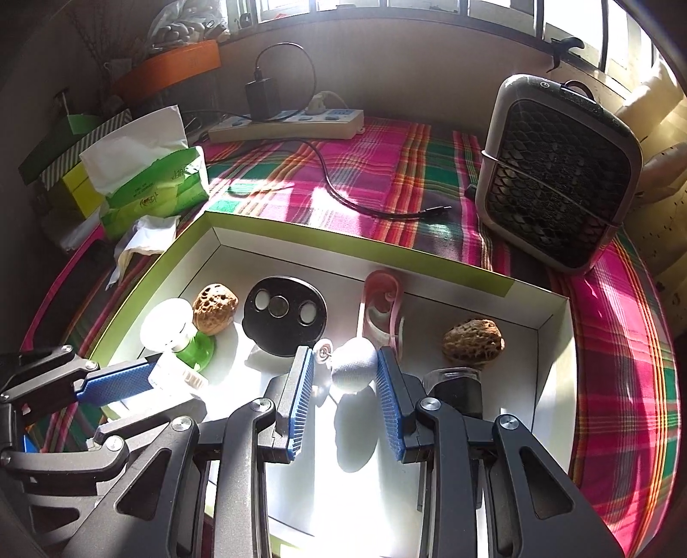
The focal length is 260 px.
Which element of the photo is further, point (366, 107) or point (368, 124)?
point (366, 107)

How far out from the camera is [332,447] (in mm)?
107

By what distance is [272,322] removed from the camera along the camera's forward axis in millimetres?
130

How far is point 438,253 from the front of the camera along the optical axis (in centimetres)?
17.5

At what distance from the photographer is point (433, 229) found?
0.623ft

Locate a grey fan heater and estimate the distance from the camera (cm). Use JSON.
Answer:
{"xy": [554, 172], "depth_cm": 11.6}

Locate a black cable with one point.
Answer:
[378, 213]

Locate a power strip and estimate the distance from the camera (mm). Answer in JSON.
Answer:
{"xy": [286, 122], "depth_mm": 316}

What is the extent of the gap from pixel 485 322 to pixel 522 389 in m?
0.05

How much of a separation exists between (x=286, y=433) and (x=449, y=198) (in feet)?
0.74

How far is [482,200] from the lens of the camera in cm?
17.2

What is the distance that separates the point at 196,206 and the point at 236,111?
41.7 cm

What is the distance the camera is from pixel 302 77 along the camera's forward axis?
393mm

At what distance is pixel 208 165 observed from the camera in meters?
0.31

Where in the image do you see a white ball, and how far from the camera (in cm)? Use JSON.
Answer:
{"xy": [354, 365], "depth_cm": 10.6}

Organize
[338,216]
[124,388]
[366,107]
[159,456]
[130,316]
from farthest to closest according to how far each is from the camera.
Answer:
1. [366,107]
2. [338,216]
3. [130,316]
4. [124,388]
5. [159,456]

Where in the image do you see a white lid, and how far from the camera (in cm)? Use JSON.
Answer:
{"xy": [170, 324], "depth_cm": 11.4}

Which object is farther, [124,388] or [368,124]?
[368,124]

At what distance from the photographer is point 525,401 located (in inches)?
4.23

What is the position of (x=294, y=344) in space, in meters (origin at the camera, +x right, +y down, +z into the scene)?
(-0.023, 0.028, 0.128)

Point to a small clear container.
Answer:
(178,374)

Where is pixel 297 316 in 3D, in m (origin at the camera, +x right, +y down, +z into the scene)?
(-0.022, 0.014, 0.129)

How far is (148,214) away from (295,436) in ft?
0.84
